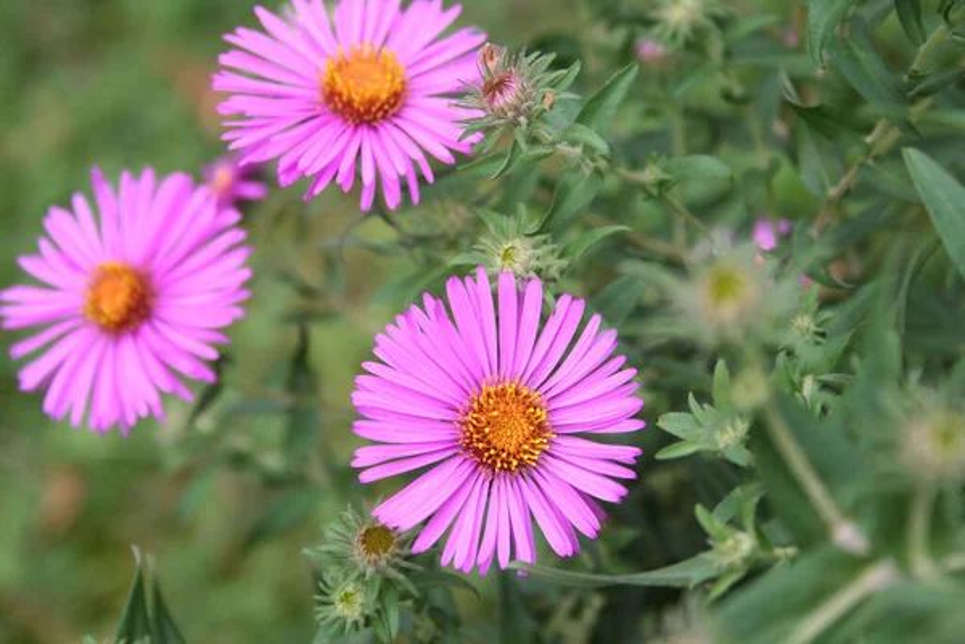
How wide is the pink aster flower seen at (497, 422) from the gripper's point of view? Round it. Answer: 4 cm
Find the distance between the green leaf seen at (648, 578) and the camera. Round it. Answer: 21 cm
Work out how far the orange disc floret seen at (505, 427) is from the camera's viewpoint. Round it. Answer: 23 cm
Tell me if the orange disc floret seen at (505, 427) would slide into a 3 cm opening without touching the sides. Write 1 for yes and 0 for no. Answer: 1
